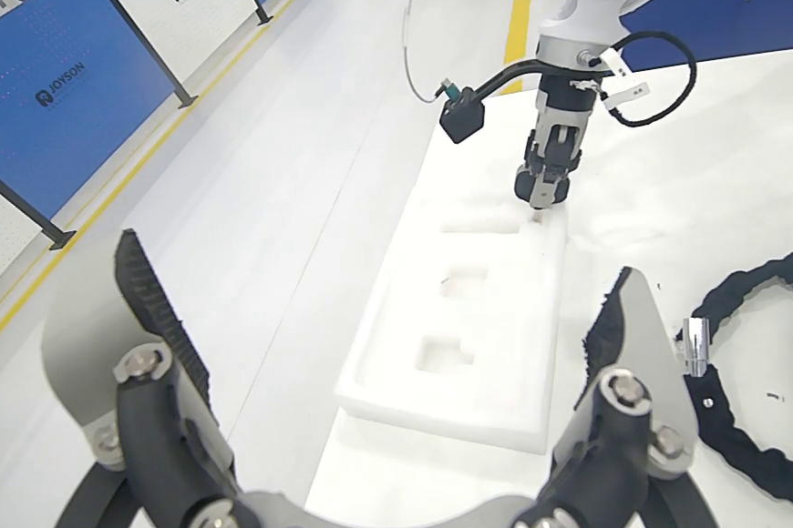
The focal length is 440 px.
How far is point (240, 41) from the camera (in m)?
4.035
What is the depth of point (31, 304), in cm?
222.0
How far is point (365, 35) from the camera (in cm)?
299.6
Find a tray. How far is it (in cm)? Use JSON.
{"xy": [505, 385], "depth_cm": 38.1}
